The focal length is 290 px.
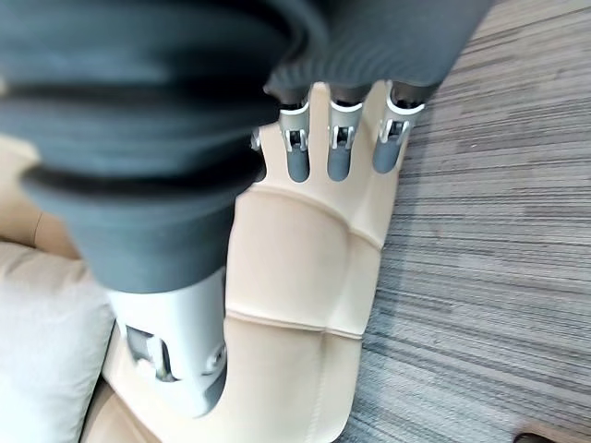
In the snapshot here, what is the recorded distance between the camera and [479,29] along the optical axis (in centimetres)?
68.9

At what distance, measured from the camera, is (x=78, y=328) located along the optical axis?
0.54 metres

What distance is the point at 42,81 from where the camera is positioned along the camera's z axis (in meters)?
0.04

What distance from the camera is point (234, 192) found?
0.06 meters

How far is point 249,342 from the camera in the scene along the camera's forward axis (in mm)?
391

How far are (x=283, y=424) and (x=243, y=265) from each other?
0.712 feet

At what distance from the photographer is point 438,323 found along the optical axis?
585 millimetres

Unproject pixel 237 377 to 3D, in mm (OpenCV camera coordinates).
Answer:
(-58, 184, 381)

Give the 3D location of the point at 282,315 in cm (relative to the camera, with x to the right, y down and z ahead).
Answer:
(0.0, 11.0, 40.3)

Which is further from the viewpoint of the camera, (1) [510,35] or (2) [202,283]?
(1) [510,35]

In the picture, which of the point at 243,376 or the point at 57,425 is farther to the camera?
the point at 57,425

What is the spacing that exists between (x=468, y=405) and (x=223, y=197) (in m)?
0.65

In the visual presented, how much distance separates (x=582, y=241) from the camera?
0.49 m

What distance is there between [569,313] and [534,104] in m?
0.41

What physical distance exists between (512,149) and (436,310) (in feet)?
1.18

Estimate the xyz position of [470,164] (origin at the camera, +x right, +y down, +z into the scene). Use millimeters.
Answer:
(404, -153, 628)

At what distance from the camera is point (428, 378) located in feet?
1.86

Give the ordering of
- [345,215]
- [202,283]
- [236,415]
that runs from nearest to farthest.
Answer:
[202,283] < [236,415] < [345,215]

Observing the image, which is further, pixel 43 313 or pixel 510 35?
pixel 510 35

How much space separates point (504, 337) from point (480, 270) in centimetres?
12.3

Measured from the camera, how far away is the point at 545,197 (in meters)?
0.54

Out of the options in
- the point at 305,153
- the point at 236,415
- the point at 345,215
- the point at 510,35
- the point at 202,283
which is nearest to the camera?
the point at 202,283

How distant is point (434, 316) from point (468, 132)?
1.342 feet
